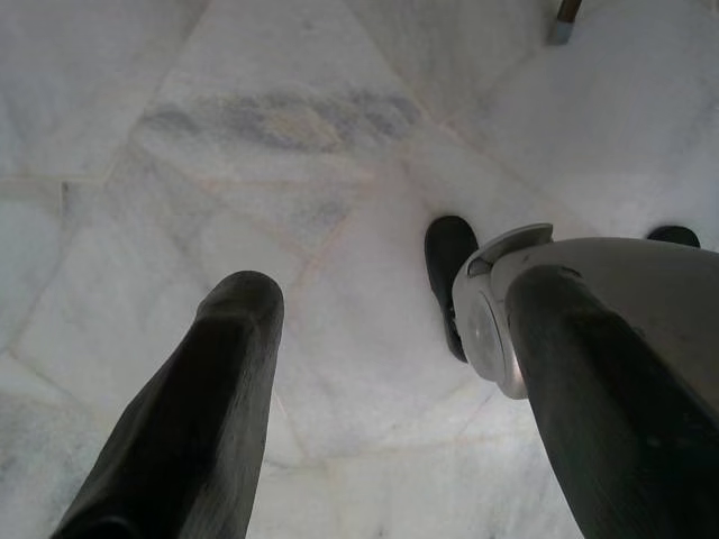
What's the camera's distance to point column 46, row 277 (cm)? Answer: I'd say 66.0cm.
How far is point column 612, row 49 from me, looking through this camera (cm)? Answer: About 55.8cm from the camera.
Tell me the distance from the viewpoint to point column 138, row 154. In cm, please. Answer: About 62.4cm.
